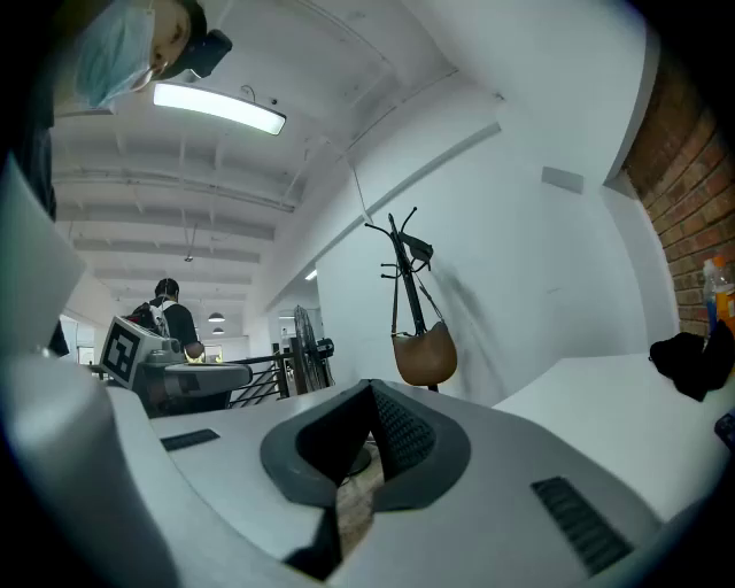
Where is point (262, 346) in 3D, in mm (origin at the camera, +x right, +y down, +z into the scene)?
(-3282, 1616, 4752)

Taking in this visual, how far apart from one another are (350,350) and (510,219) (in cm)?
164.4

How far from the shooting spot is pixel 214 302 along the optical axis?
5.071 meters

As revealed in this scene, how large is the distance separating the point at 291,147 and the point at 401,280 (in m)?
2.310

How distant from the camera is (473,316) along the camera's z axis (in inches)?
35.58

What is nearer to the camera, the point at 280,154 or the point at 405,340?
the point at 405,340

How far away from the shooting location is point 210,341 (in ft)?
16.154

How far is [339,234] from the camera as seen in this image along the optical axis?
1792mm

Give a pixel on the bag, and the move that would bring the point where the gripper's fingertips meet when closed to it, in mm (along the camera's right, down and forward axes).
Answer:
(425, 356), offset (242, 207, 571)

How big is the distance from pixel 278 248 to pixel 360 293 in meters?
2.753

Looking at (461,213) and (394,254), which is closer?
(461,213)

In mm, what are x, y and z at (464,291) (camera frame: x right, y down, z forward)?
(565, -17, 948)

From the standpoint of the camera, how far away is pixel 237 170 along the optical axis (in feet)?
6.137

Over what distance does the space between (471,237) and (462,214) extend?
0.551ft

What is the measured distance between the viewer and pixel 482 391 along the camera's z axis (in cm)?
81.7

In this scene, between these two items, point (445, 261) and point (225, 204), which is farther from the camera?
point (225, 204)

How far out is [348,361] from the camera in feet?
5.525

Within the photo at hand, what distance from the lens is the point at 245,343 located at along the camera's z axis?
5.609 m
